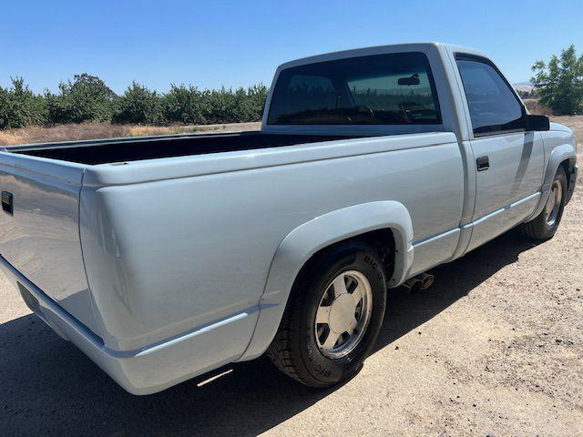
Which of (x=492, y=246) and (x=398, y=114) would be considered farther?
(x=492, y=246)

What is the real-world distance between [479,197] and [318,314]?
158cm

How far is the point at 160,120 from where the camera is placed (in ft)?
154

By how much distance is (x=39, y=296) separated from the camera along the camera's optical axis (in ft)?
7.47

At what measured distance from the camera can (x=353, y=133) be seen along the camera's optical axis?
364 cm

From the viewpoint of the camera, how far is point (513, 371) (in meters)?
2.80

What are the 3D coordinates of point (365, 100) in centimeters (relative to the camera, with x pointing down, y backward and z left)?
(-95, -369, -60)

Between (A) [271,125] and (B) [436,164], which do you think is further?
(A) [271,125]

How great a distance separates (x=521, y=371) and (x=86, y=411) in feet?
8.37

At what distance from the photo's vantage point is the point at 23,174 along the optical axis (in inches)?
81.5

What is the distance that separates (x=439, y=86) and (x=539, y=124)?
4.12 ft

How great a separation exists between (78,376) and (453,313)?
2.70 metres

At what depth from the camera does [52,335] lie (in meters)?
3.38

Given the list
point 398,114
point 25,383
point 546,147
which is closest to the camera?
point 25,383

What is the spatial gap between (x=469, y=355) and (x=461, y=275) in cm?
148

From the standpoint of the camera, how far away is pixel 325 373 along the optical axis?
100 inches

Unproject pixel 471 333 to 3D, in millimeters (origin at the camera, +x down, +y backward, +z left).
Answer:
(821, -3268, -1282)

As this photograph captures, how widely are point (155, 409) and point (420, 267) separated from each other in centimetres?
183

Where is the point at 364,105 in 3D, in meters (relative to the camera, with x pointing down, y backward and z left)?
(-0.91, -3.68, -0.59)

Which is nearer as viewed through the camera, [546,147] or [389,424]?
[389,424]

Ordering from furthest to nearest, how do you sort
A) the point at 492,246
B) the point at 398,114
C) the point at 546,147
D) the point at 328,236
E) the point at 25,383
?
the point at 492,246, the point at 546,147, the point at 398,114, the point at 25,383, the point at 328,236

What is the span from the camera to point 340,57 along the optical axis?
384 centimetres

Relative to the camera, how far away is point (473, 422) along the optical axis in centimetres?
237
